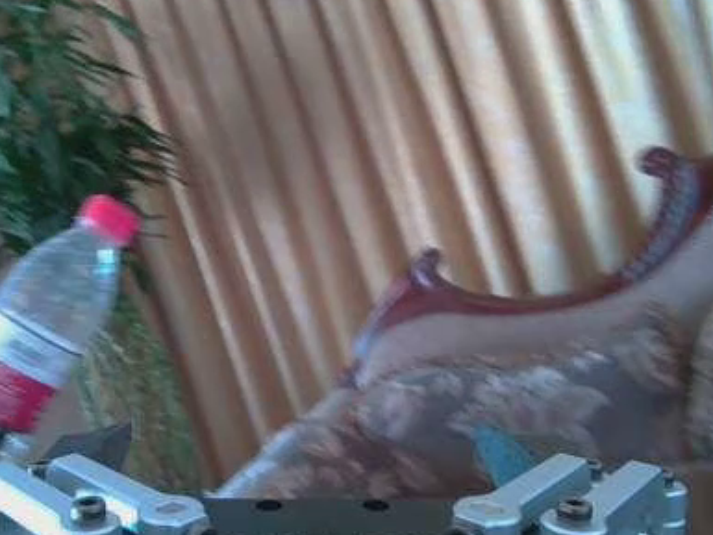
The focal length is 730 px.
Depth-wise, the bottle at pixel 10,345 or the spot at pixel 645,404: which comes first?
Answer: The bottle at pixel 10,345 is nearer the lens.
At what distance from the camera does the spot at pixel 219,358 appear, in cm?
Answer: Maybe 283.8cm.
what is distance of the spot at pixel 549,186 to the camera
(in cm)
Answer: Maybe 223.7cm.
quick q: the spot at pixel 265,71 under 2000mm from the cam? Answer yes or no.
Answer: No.
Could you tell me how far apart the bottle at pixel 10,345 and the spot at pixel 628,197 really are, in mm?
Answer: They're about 1991mm apart.
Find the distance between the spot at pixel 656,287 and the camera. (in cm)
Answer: Approximately 163.0cm.
